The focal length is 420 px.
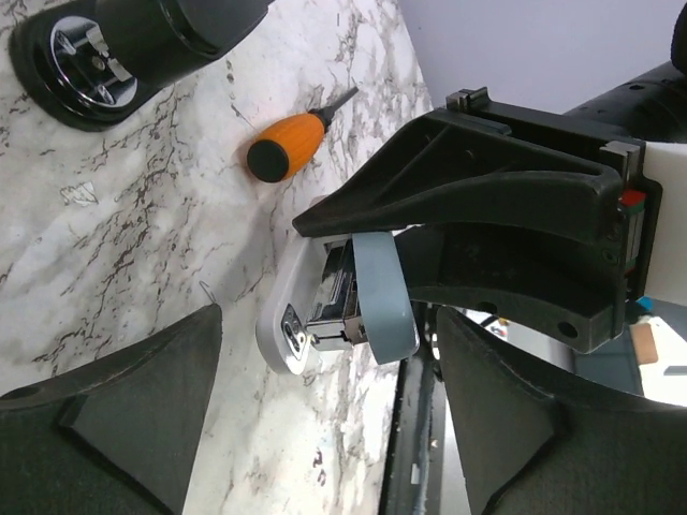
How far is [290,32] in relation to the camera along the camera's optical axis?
10.71 inches

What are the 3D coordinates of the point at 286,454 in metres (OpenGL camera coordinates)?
(-0.031, -0.099, -0.215)

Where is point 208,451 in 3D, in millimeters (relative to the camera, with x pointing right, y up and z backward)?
(-56, -77, -171)

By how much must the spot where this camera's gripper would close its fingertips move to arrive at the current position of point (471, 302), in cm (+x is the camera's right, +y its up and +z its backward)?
(6.0, 0.2, -3.1)

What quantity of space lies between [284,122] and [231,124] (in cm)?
2.8

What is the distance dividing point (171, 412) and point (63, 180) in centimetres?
8.3

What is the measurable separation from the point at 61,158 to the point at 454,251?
15.4cm

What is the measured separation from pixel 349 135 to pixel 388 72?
15.4 cm

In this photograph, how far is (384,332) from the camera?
138 millimetres

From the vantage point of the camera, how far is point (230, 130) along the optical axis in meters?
0.21

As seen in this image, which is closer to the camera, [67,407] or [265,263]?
[67,407]

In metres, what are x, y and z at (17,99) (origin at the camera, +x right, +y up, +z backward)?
(-0.098, 0.049, -0.124)

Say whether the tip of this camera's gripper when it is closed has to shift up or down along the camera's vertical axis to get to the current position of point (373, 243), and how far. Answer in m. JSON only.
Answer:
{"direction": "up", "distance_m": 0.027}

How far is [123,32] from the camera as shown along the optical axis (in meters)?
0.11

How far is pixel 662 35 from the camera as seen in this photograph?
52.6cm

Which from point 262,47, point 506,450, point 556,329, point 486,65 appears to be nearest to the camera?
point 506,450

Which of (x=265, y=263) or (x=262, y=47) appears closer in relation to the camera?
(x=265, y=263)

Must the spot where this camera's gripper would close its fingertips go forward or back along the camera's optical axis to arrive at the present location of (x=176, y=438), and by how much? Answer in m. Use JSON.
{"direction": "back", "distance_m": 0.039}

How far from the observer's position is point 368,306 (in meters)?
0.14

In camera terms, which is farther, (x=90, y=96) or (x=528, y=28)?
(x=528, y=28)

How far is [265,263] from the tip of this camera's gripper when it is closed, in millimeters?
81

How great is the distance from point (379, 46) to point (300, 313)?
0.36 metres

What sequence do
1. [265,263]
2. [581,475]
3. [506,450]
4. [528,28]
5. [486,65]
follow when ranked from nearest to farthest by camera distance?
[581,475], [506,450], [265,263], [528,28], [486,65]

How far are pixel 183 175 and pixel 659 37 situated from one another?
633mm

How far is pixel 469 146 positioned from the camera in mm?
167

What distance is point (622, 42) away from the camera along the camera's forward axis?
540mm

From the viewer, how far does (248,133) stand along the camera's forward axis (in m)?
0.22
